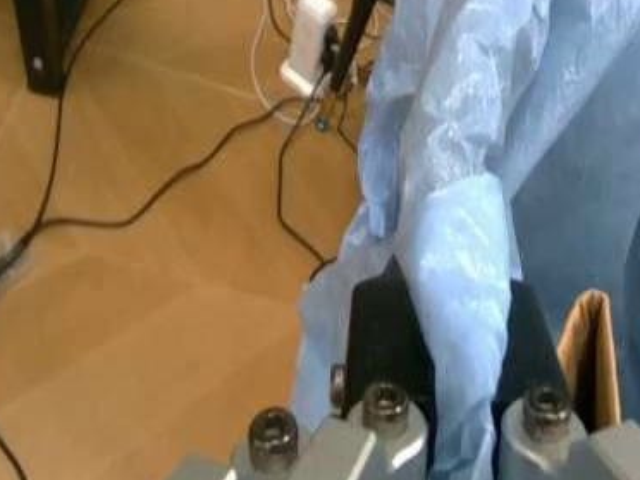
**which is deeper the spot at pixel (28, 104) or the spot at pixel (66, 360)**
Farther: the spot at pixel (28, 104)

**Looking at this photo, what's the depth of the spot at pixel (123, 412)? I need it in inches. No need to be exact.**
I'd say 35 inches.

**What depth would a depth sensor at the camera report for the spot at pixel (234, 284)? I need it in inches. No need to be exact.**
It's roughly 41 inches from the lens.

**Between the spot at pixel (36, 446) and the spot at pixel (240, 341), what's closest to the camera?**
That would be the spot at pixel (36, 446).

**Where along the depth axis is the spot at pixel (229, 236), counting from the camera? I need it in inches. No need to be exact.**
The camera is 43 inches from the spot at pixel (229, 236).

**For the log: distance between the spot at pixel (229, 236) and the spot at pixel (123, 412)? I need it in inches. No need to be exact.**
12 inches

